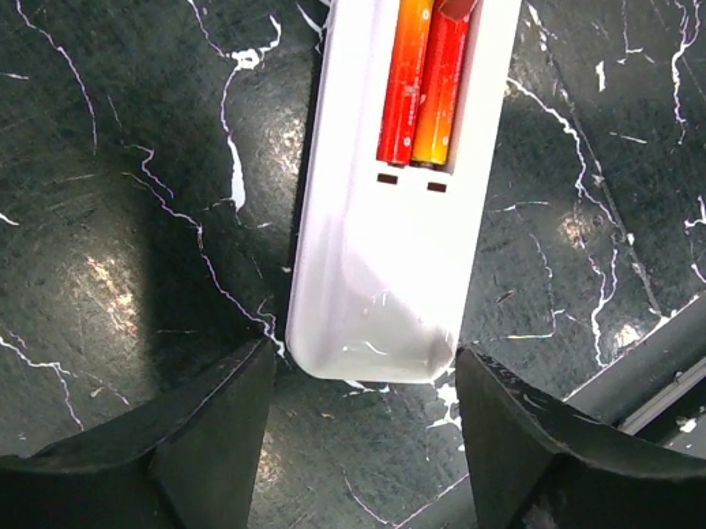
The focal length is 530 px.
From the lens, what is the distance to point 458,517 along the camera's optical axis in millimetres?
198

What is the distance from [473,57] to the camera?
13.6 centimetres

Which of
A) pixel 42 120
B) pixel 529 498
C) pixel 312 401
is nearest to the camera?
pixel 529 498

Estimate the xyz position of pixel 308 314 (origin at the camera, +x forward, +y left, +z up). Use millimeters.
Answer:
(143, 12, -13)

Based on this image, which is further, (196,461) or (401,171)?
(401,171)

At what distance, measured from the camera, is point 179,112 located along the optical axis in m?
0.140

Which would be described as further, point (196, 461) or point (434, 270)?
point (434, 270)

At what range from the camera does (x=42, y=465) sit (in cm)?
6.2

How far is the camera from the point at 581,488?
63 mm

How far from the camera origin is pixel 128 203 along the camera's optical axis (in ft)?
0.461

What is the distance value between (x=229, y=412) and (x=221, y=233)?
5.8cm

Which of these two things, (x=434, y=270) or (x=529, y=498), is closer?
(x=529, y=498)

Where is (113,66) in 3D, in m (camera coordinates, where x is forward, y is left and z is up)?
(0.135, 0.059, 0.049)

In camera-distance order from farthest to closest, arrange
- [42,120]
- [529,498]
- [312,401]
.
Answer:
[312,401] > [42,120] > [529,498]

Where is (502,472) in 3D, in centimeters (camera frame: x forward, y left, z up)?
(9.9, -2.8, -4.0)

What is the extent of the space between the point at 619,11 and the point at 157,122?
0.142 meters

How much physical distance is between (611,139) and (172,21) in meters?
0.136

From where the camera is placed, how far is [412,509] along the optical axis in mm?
176

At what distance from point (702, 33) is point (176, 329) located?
0.191 m

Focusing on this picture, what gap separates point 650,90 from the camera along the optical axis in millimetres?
172

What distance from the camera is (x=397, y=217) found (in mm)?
139

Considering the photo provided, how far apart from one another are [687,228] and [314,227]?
137 millimetres

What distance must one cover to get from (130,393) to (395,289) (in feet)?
0.261
